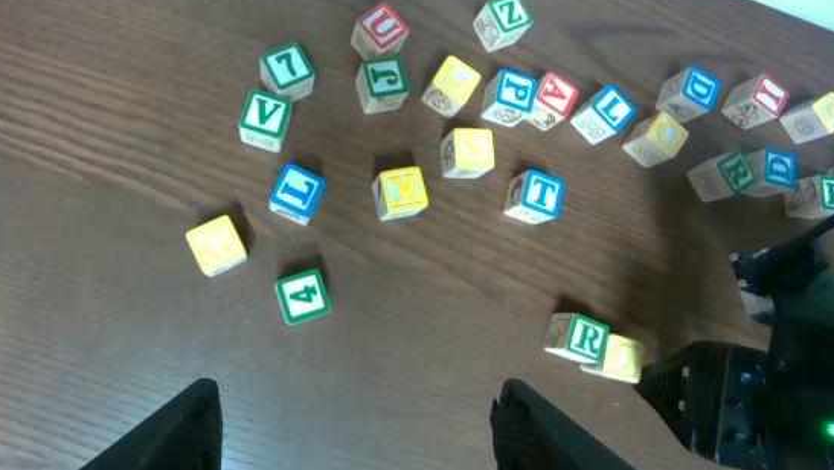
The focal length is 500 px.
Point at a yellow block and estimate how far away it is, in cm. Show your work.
Position in the image: (458, 78)
Edge pixels: (441, 68), (472, 90)
Size in the image = √((472 - 441)² + (90 - 68)²) = 38 px
True size ≈ 2.9 cm
Distance from the camera = focal length × true size / size in the image = 500 × 2.9 / 38 = 38.2 cm
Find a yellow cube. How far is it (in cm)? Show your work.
Position in the image: (214, 238)
Edge pixels: (205, 223), (228, 269)
Size in the image = √((228 - 205)² + (269 - 223)²) = 51 px
True size ≈ 3.4 cm
Distance from the camera = focal length × true size / size in the image = 500 × 3.4 / 51 = 33.3 cm
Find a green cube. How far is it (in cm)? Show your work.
Position in the image: (301, 290)
Edge pixels: (281, 304), (325, 290)
Size in the image = √((325 - 281)² + (304 - 290)²) = 46 px
True size ≈ 3.0 cm
Distance from the camera = focal length × true size / size in the image = 500 × 3.0 / 46 = 32.6 cm
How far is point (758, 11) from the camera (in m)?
0.47
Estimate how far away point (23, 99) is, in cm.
34.7
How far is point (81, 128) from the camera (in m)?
0.35
